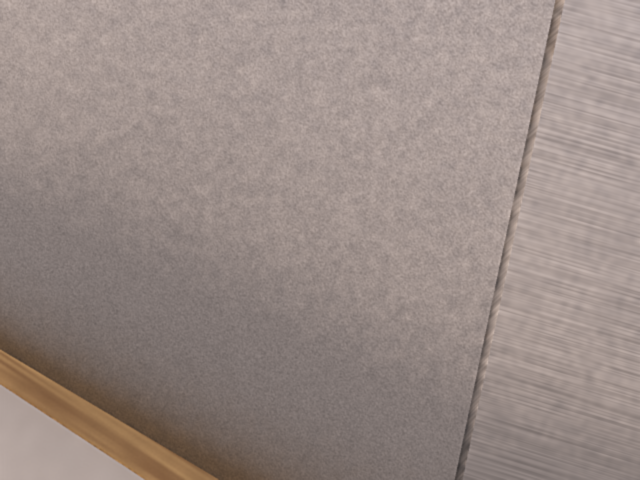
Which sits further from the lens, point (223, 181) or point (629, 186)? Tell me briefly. That would be point (223, 181).
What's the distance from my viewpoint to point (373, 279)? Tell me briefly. Around 65.6 cm.
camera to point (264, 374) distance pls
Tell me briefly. Estimated at 70.7 cm.
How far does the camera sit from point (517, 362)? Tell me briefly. I'd estimate 63.2 cm.
